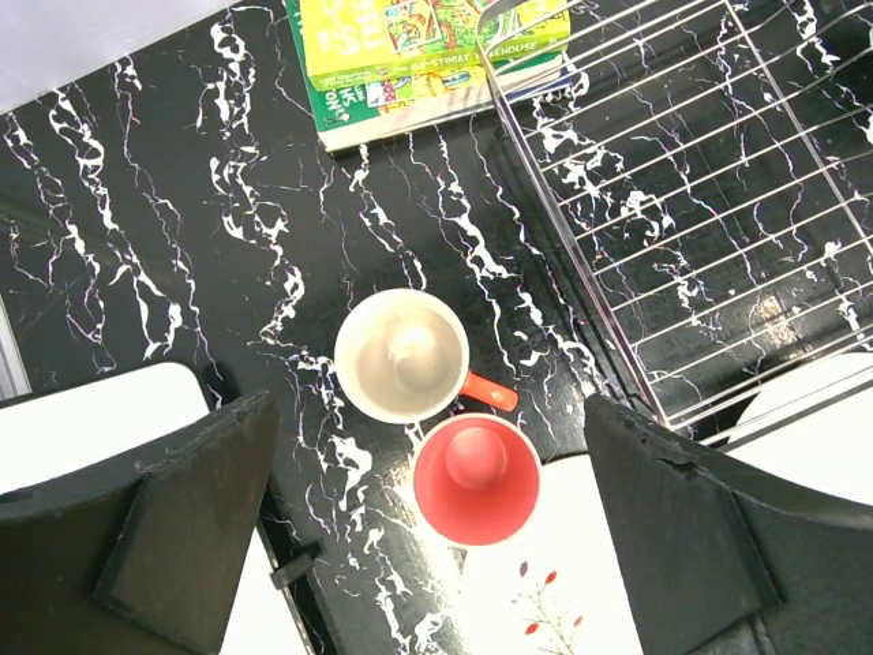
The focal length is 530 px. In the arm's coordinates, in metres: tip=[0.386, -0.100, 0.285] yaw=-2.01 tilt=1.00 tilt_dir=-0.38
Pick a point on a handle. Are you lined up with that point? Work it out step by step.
Handle: at (478, 388)
Going straight down, the gripper lands at: (463, 403)
Offset right in the picture ≈ 0.012 m
Offset up in the picture ≈ 0.009 m
Picture right, in the arm's axes = (cos(yaw), sin(yaw)) = (cos(-2.01), sin(-2.01)) = (-0.425, -0.905)
Picture up, in the arm's axes = (-sin(yaw), cos(yaw)) = (0.905, -0.425)
Move = offset right × picture right + offset up × picture up = 0.012 × (-0.425, -0.905) + 0.009 × (0.905, -0.425) = (0.003, -0.015) m
New position = tip + move = (0.386, -0.100) + (0.003, -0.015) = (0.389, -0.115) m
Distance to move = √(0.003² + (-0.015)²) = 0.015 m
Lined up (within 0.02 m)? 0.015 < 0.02, so yes
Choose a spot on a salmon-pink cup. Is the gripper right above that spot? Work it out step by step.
Salmon-pink cup: at (478, 464)
Going straight down, the gripper lands at: (463, 403)
Offset right in the picture ≈ 0.012 m
Offset up in the picture ≈ -0.046 m
Picture right, in the arm's axes = (cos(yaw), sin(yaw)) = (cos(-2.01), sin(-2.01)) = (-0.425, -0.905)
Picture up, in the arm's axes = (-sin(yaw), cos(yaw)) = (0.905, -0.425)
Move = offset right × picture right + offset up × picture up = 0.012 × (-0.425, -0.905) + (-0.046) × (0.905, -0.425) = (-0.047, 0.009) m
New position = tip + move = (0.386, -0.100) + (-0.047, 0.009) = (0.339, -0.091) m
Distance to move = √((-0.047)² + 0.009²) = 0.048 m
Lined up (within 0.02 m)? 0.048 ≥ 0.02, so no
